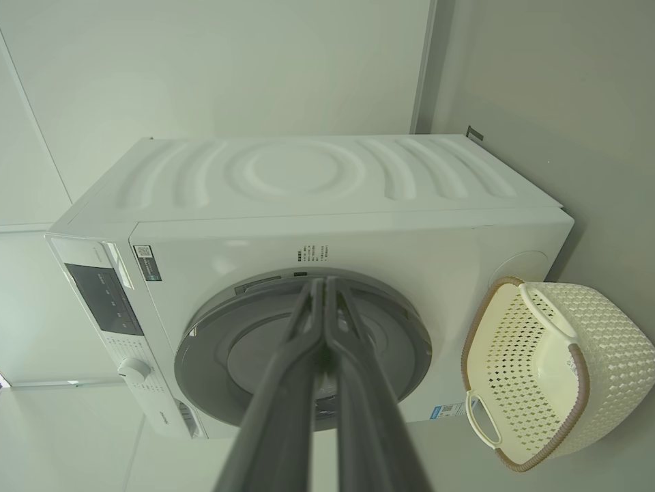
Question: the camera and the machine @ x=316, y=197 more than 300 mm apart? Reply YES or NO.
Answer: YES

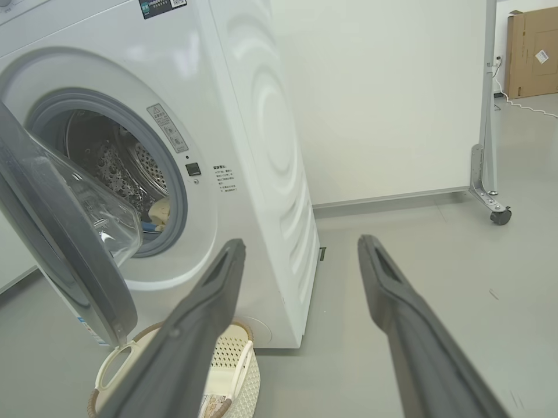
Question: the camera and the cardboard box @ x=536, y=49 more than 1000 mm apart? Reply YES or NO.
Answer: YES

